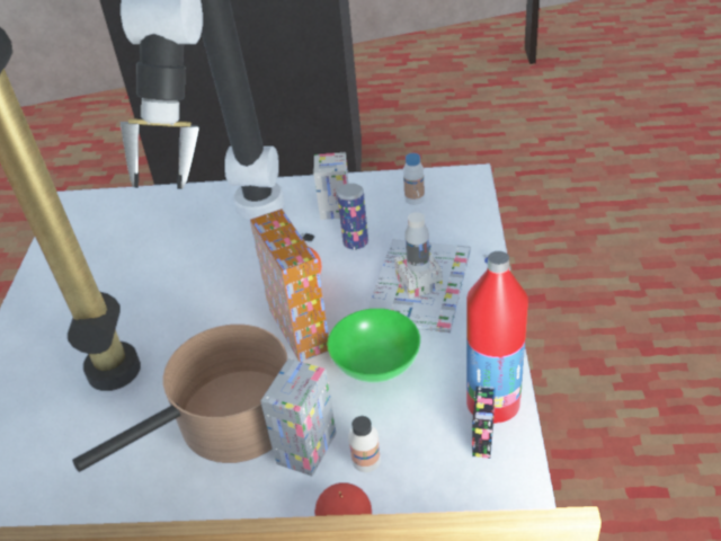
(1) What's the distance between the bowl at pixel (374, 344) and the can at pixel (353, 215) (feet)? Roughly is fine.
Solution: 1 foot
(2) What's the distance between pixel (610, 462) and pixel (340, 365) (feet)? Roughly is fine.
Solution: 4 feet
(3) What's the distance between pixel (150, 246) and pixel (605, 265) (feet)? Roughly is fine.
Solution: 5 feet
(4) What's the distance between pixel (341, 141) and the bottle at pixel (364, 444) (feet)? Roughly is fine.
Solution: 6 feet
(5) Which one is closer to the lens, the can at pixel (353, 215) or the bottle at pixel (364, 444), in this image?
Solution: the bottle
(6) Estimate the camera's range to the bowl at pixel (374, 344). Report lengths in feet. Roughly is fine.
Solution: 5 feet
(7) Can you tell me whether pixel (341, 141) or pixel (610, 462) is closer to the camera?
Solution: pixel (610, 462)
